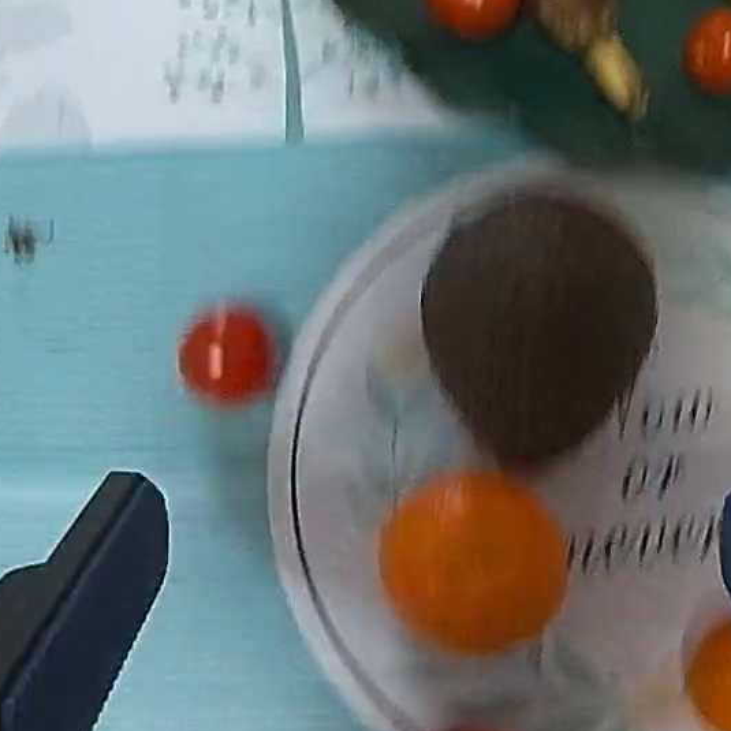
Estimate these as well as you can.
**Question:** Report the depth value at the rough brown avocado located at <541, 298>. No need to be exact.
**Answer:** About 8 inches.

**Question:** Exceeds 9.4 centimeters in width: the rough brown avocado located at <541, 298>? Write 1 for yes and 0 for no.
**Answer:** 0

